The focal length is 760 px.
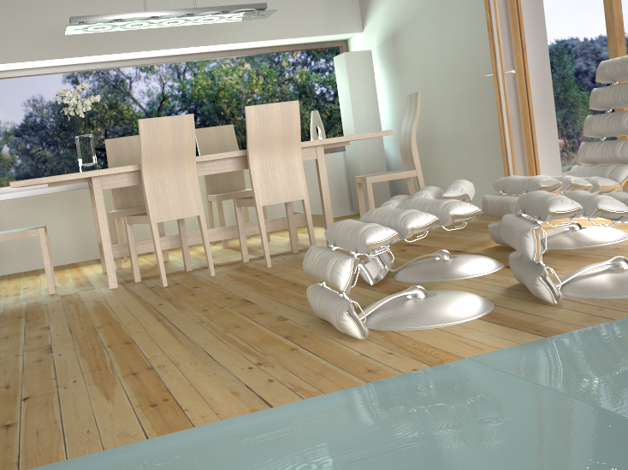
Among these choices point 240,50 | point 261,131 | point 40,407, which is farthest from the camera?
point 240,50

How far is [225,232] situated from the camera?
18.0ft

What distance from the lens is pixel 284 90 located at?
304 inches

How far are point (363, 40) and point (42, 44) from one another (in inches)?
121

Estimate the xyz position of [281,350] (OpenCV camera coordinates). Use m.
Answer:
(-0.12, 0.41, 2.71)

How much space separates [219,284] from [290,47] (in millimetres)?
3975

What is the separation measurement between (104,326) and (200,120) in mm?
4151

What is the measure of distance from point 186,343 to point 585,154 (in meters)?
2.59

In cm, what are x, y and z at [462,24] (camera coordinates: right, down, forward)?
(116, -165, 593)

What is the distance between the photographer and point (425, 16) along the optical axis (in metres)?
6.40

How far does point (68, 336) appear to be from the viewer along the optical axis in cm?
348

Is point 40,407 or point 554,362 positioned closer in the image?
point 554,362

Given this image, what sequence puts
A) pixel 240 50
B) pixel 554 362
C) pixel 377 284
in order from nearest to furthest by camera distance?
1. pixel 554 362
2. pixel 377 284
3. pixel 240 50

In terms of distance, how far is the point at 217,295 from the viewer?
4.03 meters

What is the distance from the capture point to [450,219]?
8.93 ft

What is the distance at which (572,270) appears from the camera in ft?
11.2

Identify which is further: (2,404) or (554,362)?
(2,404)

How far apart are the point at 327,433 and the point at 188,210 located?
2.99 meters

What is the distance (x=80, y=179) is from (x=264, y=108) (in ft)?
4.24

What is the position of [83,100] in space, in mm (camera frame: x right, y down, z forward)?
(-1606, -938, 5213)

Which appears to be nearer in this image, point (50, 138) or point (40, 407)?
point (40, 407)

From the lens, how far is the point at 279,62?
25.2 ft

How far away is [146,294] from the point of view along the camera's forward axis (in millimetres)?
4377
